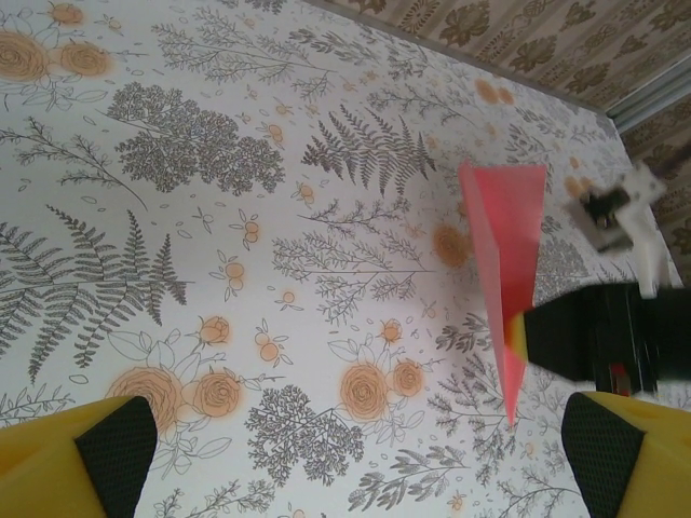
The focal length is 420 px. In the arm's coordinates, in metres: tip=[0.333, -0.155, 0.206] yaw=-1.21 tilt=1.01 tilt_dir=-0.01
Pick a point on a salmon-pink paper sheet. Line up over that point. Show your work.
Salmon-pink paper sheet: at (510, 283)
Spot straight below the gripper: (192, 446)
Gap right in the image ≈ 0.197 m
Gap up in the image ≈ 0.112 m
Image right, in the arm's axes = (cos(yaw), sin(yaw)) = (cos(-1.21), sin(-1.21)) = (0.353, -0.936)
Image up, in the arm's axes = (-sin(yaw), cos(yaw)) = (0.936, 0.353)
Move = gap right × image right + gap up × image up = 0.197 × (0.353, -0.936) + 0.112 × (0.936, 0.353) = (0.174, -0.145) m
Target = tip + move = (0.333, -0.155) + (0.174, -0.145) = (0.507, -0.300) m
Distance to move = √(0.174² + (-0.145)²) = 0.226 m
Lined up already (within 0.02 m)? 0.226 ≥ 0.02, so no
